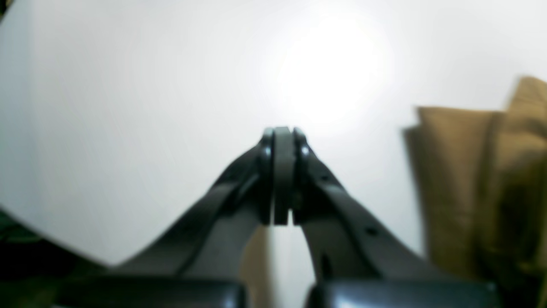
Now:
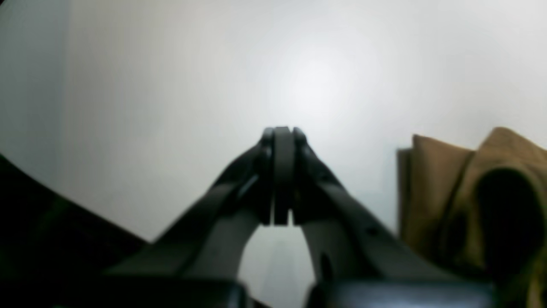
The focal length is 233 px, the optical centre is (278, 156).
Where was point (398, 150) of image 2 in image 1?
[403, 129]
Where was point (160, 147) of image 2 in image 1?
[136, 175]
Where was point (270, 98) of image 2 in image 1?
[244, 99]
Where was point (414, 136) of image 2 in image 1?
[419, 109]
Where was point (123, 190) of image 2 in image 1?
[106, 225]
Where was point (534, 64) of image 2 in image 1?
out of view
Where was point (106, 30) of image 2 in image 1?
[75, 68]
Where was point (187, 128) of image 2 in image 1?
[161, 149]
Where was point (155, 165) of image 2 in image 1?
[134, 194]
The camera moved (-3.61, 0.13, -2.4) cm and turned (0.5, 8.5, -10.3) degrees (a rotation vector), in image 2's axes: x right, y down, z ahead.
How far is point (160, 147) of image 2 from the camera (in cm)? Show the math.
Match in image 1: (136, 175)
Lens distortion: small
Without the rotation = (136, 175) rotated by (-0.5, -8.5, 10.3) degrees = (82, 147)
Parallax in x = 82 − 160 = -78 px
Pixels from centre = 82 − 278 = -196 px
Depth = (focal length × move right − pixels from centre × move ahead) / parallax = (233 × (-3.61) − (-196) × (-2.4)) / (-78) = (-841.13 − 470.4) / (-78) = -1311.53 / (-78) = 16.8 cm
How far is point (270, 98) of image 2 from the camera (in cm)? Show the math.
Match in image 1: (244, 99)
Lens distortion: small
Without the rotation = (244, 99) rotated by (-0.5, -8.5, 10.3) degrees = (219, 91)
Parallax in x = 219 − 270 = -51 px
Pixels from centre = 219 − 278 = -59 px
Depth = (focal length × move right − pixels from centre × move ahead) / parallax = (233 × (-3.61) − (-59) × (-2.4)) / (-51) = (-841.13 − 141.6) / (-51) = -982.73 / (-51) = 19.3 cm
